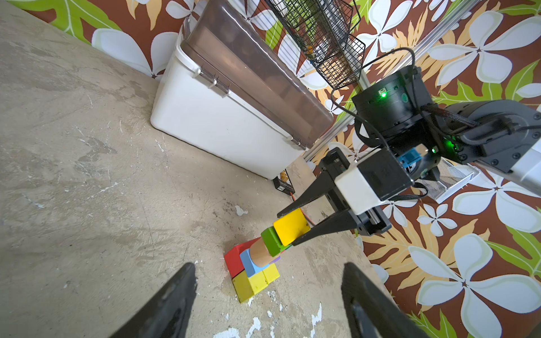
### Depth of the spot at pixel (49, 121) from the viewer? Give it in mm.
220 millimeters.

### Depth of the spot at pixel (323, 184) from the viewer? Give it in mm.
221 millimeters.

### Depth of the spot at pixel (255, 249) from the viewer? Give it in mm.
239 millimeters.

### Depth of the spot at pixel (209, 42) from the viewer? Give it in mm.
270 millimeters.

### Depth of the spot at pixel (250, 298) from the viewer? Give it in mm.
238 millimeters.

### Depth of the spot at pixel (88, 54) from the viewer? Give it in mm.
335 millimeters.

